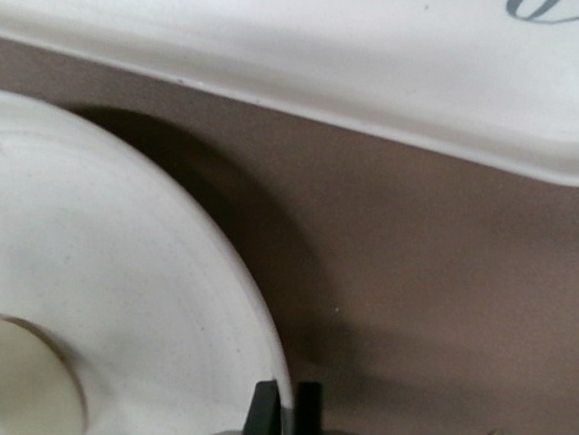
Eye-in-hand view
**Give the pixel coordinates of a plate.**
x=100, y=253

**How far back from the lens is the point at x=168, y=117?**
approximately 15.9 centimetres

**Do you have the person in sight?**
no

